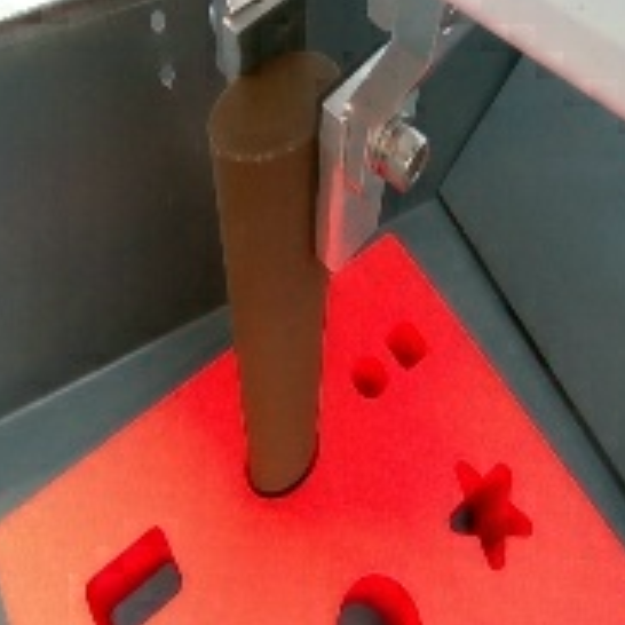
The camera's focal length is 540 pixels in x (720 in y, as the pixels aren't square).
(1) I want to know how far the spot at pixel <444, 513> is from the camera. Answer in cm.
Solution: 24
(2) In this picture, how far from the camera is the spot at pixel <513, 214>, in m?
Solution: 0.35
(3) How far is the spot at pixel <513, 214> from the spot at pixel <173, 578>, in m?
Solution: 0.26
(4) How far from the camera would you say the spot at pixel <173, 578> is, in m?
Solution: 0.26
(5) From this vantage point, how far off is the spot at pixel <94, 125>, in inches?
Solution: 9
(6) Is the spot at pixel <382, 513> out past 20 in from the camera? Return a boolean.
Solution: False
